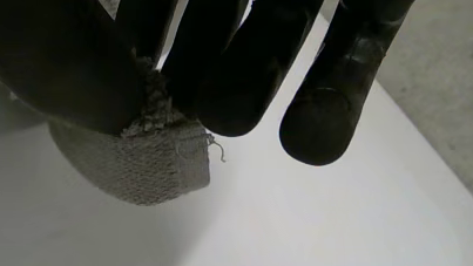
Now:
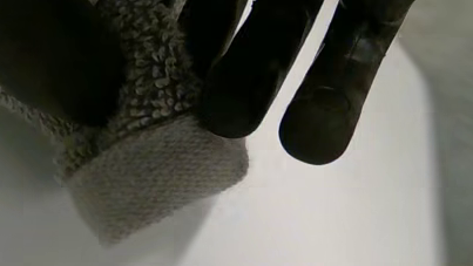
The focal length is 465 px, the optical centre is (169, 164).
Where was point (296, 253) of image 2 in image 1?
out of view
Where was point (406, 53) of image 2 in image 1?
out of view
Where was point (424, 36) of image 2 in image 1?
out of view
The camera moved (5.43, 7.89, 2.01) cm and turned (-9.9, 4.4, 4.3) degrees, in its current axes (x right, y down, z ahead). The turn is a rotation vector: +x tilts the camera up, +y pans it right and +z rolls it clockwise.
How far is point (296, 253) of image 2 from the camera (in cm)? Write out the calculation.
Same point in image 1: out of view, so can't triangulate
Estimated depth: about 24.0 cm
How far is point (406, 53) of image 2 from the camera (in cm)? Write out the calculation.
Same point in image 1: out of view, so can't triangulate
Estimated depth: about 60.6 cm
